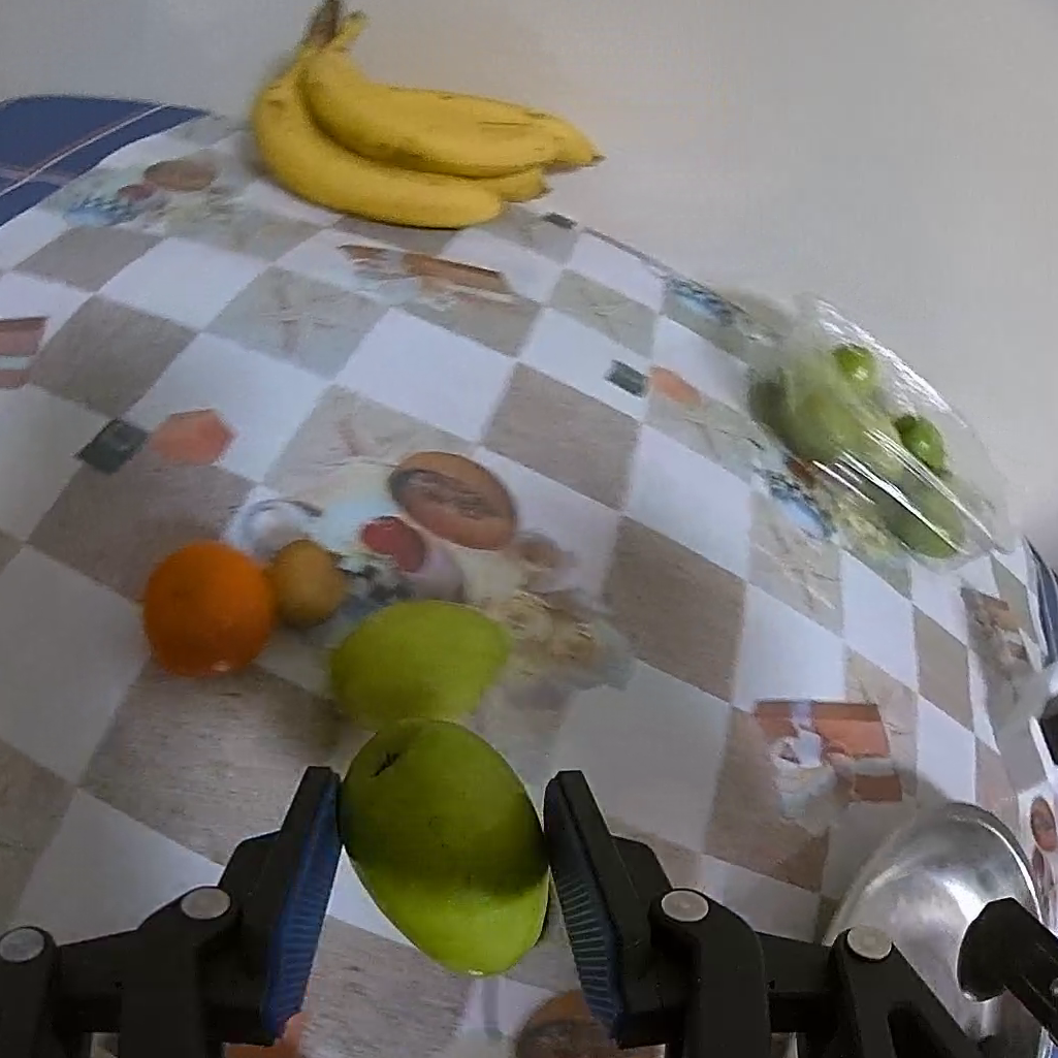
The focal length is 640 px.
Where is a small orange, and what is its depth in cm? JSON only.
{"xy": [210, 610], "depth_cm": 16.7}
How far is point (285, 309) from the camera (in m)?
0.266
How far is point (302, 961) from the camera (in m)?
0.078
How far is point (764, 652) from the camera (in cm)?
24.7
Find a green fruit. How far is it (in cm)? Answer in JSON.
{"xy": [427, 656], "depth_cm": 17.5}
